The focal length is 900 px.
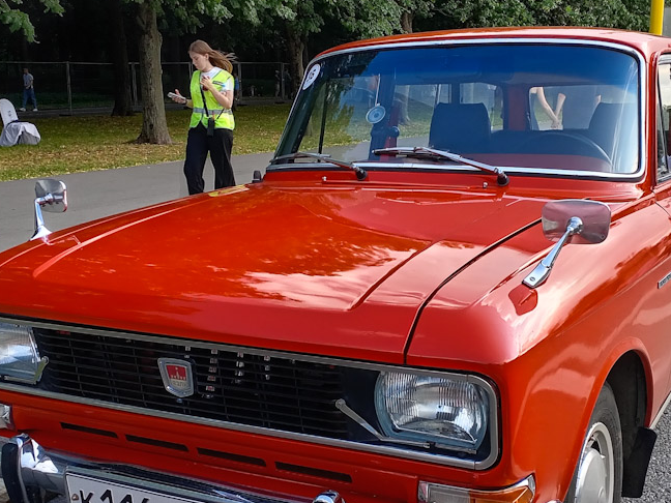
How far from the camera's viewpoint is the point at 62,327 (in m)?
2.60

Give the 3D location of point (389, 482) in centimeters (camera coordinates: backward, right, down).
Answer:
(-225, 14, 59)

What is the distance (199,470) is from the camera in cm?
254

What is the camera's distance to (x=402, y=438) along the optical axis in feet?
7.27

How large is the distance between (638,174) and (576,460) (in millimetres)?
1308

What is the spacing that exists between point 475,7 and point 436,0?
1281 millimetres

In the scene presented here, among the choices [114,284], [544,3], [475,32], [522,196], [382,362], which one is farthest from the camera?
[544,3]

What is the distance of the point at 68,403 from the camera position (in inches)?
106

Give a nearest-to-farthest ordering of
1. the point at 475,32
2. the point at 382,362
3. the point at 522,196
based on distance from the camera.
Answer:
the point at 382,362
the point at 522,196
the point at 475,32

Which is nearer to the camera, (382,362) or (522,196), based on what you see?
(382,362)

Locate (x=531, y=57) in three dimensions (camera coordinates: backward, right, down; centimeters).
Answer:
(-355, 78, -77)

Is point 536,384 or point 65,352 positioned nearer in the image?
point 536,384

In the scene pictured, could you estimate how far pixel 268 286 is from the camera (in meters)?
2.37

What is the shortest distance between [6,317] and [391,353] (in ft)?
4.18

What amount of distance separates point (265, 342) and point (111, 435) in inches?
28.8

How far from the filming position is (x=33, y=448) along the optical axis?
276 centimetres

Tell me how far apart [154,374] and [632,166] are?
1.89m

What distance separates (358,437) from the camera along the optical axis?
2.26 metres

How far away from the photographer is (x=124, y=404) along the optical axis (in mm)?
2590

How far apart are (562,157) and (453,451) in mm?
1552

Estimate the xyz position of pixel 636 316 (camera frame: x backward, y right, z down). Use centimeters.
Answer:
(-278, 95, 20)

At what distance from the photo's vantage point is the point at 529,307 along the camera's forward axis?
7.06ft
